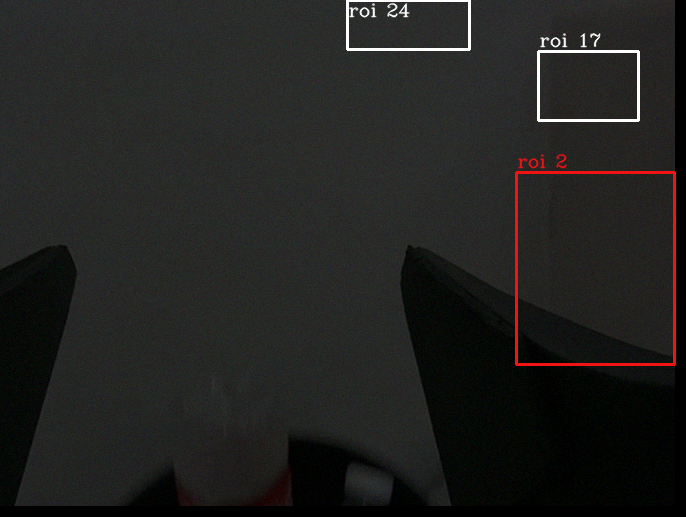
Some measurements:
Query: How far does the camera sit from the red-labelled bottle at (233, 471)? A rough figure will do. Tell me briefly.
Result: The distance between the lens and the red-labelled bottle at (233, 471) is 29 centimeters.
